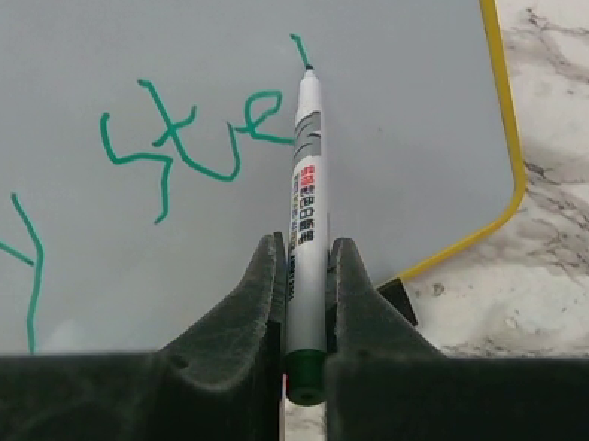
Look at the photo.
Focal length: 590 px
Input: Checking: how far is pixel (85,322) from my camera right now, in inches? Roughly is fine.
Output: 10 inches
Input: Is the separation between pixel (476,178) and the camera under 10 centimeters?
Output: No
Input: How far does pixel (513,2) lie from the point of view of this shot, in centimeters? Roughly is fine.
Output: 38 centimeters
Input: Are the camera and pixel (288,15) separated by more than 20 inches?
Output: No
